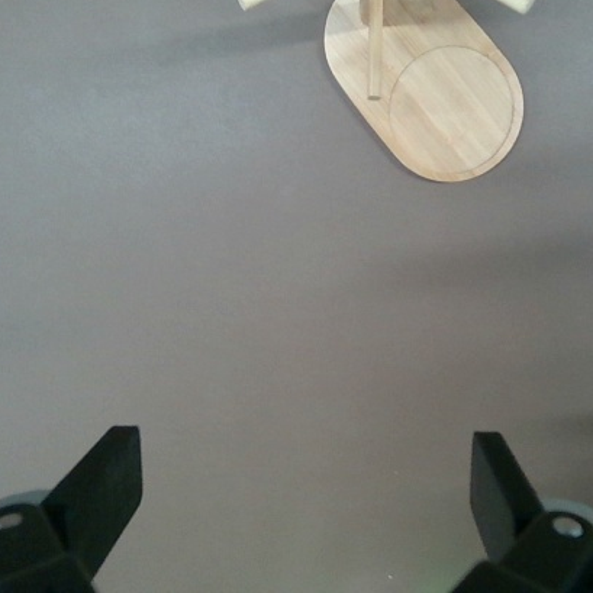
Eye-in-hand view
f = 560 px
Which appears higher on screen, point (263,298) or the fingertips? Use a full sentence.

In the picture, point (263,298) appears higher than the fingertips.

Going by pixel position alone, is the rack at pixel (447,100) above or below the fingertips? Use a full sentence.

The rack at pixel (447,100) appears above the fingertips in the image.

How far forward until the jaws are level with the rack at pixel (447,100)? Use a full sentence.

The approach-axis offset between the TCP and the rack at pixel (447,100) is 0.392m.

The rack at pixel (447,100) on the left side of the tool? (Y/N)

N

